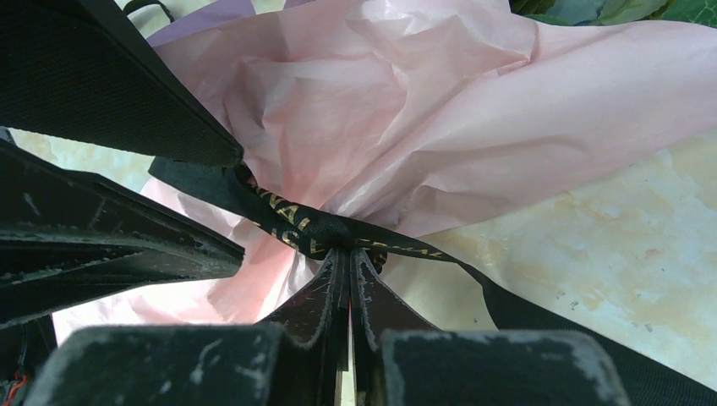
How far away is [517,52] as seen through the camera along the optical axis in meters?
0.12

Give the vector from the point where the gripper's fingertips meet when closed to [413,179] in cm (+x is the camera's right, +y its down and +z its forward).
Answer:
(2.5, -3.0, -1.0)

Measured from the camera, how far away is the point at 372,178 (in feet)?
0.44

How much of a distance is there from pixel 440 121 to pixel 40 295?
0.13 m

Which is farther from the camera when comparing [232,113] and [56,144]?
[56,144]

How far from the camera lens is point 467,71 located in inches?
5.30

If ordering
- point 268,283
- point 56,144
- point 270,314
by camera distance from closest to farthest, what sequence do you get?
1. point 270,314
2. point 268,283
3. point 56,144

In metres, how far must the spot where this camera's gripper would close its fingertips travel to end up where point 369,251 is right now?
0.009

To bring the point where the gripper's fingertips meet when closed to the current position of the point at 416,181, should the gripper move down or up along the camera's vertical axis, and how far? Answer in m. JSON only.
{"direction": "up", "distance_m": 0.030}

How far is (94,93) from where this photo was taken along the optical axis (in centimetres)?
10.1

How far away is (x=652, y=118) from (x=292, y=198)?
0.13 meters

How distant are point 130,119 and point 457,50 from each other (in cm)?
11.2

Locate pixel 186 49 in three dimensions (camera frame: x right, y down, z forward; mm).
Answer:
(-62, -56, 130)

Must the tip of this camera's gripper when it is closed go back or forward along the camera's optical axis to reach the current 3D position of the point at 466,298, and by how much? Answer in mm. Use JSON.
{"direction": "forward", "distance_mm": 37}

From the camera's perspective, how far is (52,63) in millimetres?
92

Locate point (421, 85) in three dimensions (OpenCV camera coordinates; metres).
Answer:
(0.025, -0.048, 0.144)

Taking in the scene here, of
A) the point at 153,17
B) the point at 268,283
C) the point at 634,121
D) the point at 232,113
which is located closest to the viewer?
the point at 634,121

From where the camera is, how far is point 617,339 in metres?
0.16

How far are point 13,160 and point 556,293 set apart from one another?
19.3cm

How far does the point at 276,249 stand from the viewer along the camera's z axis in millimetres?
182

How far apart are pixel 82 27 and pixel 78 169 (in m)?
0.34

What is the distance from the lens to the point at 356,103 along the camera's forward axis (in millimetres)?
150

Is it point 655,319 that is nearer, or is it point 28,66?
point 28,66

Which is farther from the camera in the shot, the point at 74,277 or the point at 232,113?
the point at 232,113

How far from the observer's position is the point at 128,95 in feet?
0.34

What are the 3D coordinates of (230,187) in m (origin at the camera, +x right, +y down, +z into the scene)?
(-0.056, -0.008, 0.159)

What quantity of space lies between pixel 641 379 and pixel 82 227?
0.20 meters
